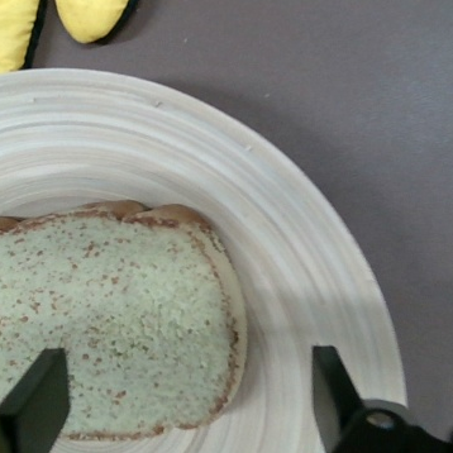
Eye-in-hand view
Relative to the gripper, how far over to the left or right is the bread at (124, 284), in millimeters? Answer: left by 31mm
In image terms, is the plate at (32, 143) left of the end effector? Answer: yep
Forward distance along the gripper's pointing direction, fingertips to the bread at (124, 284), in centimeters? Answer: 5.1cm
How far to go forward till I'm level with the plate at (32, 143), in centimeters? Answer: 7.0cm
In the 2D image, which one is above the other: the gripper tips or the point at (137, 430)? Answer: the gripper tips
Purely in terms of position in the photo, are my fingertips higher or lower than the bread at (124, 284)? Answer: lower
